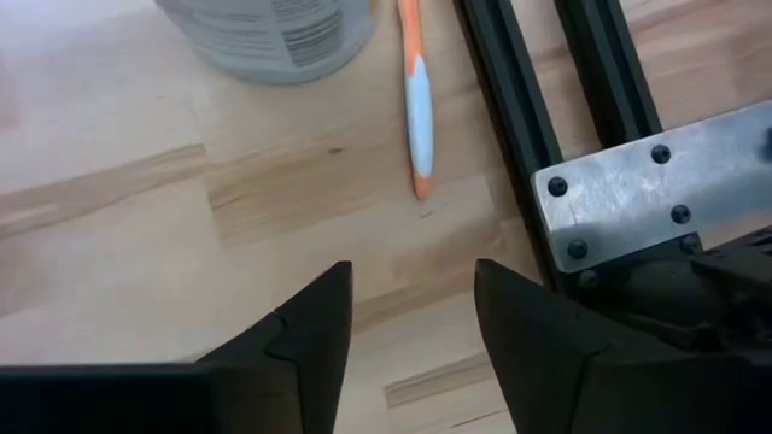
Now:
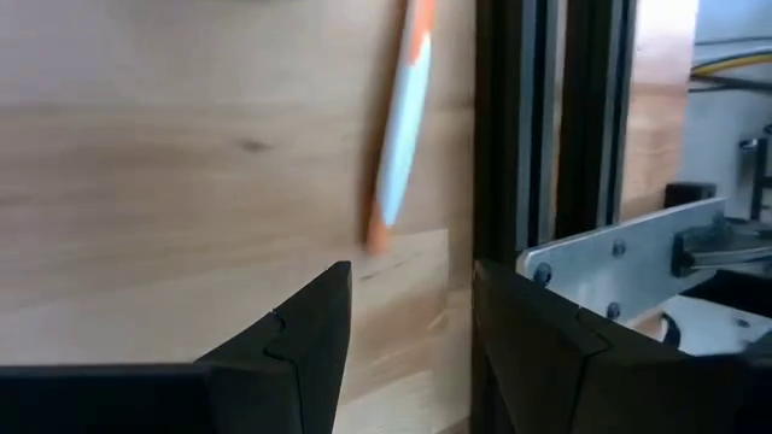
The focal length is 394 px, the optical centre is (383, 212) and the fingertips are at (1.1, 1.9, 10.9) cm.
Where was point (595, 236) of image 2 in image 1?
[621, 148]
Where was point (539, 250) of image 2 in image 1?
[549, 168]
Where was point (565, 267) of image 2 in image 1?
[586, 177]
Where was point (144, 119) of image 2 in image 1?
[279, 151]
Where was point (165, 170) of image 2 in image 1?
[293, 172]
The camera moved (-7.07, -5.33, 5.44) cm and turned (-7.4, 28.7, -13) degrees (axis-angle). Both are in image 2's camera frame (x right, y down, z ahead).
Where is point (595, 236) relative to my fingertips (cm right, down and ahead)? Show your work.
Same point in image 1: (621, 148)
Lens distortion: small
With the camera's turn undone = (621, 148) rotated by (7.4, -28.7, 13) degrees = (415, 136)
Shift in x = 415 - 595 = -180 px
Pixels from centre = 415 - 383 = 32 px
Depth = (focal length · move right - pixels from centre · move ahead) / shift = (394 · (-7.07) - 32 · 5.44) / (-180) = (-2785.58 - 174.08) / (-180) = -2959.66 / (-180) = 16.4 cm
Right of the camera = (x - centre x) · depth / focal length = (595 - 383) · 16.4 / 394 = 8.8 cm
Down from the camera = (y - centre y) · depth / focal length = (236 - 212) · 16.4 / 394 = 1.0 cm
Offset = (right, down, depth) - fingertips = (8.8, 1.0, 16.4) - (1.1, 1.9, 10.9) = (7.7, -0.9, 5.5) cm
Would the fingertips close on that exact spot? no
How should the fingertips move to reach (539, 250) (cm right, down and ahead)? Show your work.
Same point in image 1: (549, 168)
Lens distortion: small
With the camera's turn undone = (549, 168) rotated by (7.4, -28.7, 13) degrees = (356, 135)
Shift in x = 356 - 539 = -183 px
Pixels from centre = 356 - 383 = -27 px
Depth = (focal length · move right - pixels from centre · move ahead) / shift = (394 · (-7.07) - (-27) · 5.44) / (-183) = (-2785.58 - (-146.88)) / (-183) = -2638.7 / (-183) = 14.4 cm
Right of the camera = (x - centre x) · depth / focal length = (539 - 383) · 14.4 / 394 = 5.7 cm
Down from the camera = (y - centre y) · depth / focal length = (250 - 212) · 14.4 / 394 = 1.4 cm
Offset = (right, down, depth) - fingertips = (5.7, 1.4, 14.4) - (1.1, 1.9, 10.9) = (4.6, -0.5, 3.5) cm
Would the fingertips close on that exact spot? no
